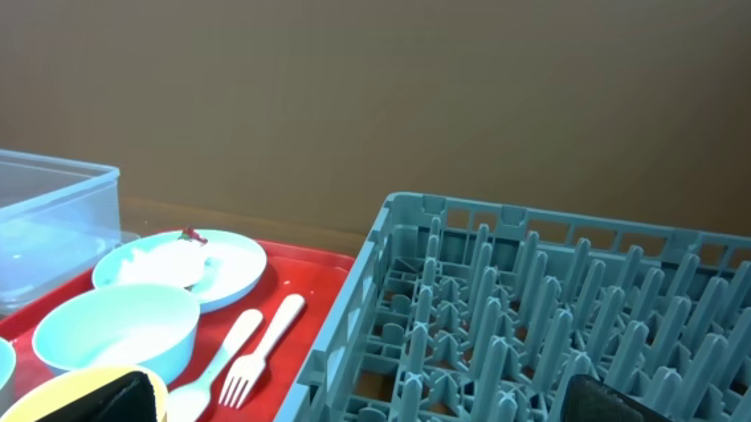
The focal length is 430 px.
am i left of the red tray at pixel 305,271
no

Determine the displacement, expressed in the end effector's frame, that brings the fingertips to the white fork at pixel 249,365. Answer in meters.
left by 0.093 m, down by 0.177 m, forward by 0.211 m

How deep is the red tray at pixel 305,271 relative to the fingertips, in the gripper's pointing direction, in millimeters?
394 mm

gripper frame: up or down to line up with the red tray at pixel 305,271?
down

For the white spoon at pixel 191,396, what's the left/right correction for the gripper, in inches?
left by 5.1 in

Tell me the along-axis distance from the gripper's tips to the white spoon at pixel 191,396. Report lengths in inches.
6.9 in

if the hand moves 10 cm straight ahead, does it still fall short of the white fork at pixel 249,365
yes

